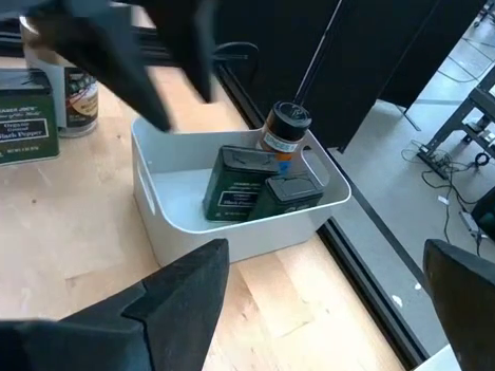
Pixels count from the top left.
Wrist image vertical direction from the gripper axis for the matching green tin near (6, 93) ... up
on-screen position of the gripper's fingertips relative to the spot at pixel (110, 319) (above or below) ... above
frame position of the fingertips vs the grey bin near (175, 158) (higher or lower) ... lower
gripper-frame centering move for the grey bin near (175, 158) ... left: 5.5 inches, then down: 1.6 inches
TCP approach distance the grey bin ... 10.3 inches
